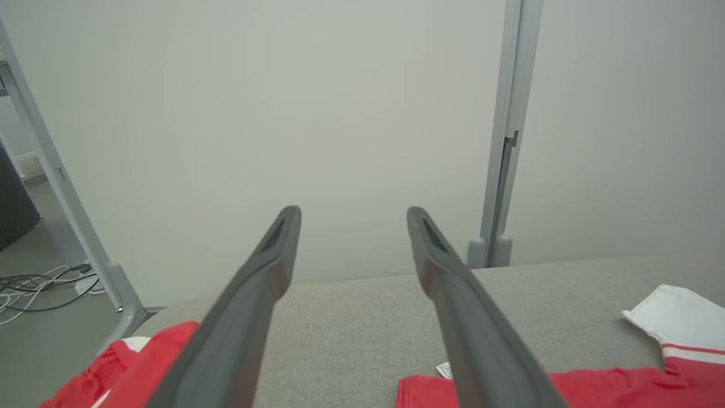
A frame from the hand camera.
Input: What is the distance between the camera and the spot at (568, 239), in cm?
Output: 69.6 cm
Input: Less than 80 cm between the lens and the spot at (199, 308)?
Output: yes
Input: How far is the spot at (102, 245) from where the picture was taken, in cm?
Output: 69.0 cm
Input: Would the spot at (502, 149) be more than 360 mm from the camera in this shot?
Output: yes
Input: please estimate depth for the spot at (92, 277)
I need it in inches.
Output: 39.6 in
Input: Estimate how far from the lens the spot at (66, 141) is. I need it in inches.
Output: 22.5 in
